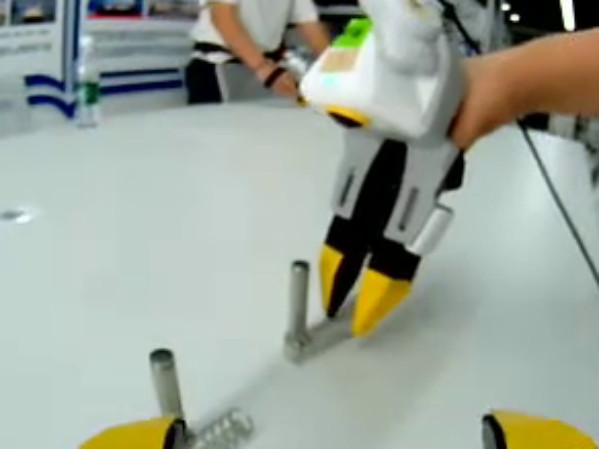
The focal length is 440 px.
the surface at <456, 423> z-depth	215 millimeters
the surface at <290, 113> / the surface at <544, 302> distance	1031 millimeters
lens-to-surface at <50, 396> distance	209 millimeters
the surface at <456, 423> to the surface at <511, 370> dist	69 millimeters
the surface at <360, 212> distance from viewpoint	276 millimeters
